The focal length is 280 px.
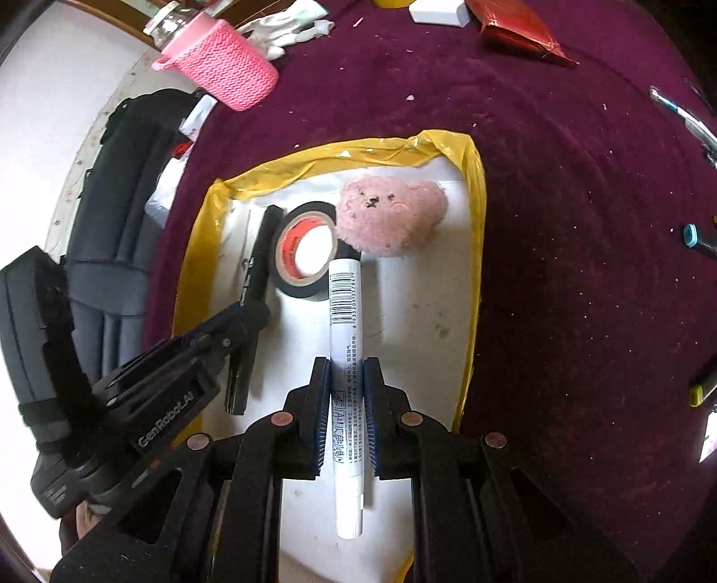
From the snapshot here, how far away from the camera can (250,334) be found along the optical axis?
0.517 feet

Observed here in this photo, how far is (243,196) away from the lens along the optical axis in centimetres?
18.7

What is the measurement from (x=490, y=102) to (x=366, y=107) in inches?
3.87

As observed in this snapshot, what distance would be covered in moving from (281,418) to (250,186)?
158mm

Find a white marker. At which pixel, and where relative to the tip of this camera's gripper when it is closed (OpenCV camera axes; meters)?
(344, 323), offset (-0.001, -0.024, 0.000)

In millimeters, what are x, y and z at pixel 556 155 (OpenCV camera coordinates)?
(129, -85, 115)

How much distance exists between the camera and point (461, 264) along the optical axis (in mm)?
125

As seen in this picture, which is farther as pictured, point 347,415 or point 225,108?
point 225,108

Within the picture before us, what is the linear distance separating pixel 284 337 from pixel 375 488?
0.11 metres

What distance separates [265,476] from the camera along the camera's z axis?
0.184ft

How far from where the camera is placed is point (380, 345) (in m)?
0.14

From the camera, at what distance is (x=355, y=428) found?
114mm

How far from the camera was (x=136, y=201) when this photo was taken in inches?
31.89

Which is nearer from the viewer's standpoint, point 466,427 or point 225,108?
point 466,427

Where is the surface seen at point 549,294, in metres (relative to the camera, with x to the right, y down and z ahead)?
(0.103, -0.001, 0.112)

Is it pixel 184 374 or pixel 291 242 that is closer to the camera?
pixel 184 374

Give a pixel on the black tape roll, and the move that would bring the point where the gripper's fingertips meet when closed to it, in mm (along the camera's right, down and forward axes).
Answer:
(305,251), offset (-26, -64, 43)

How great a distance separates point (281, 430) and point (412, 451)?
0.04 m

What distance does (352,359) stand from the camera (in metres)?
0.12
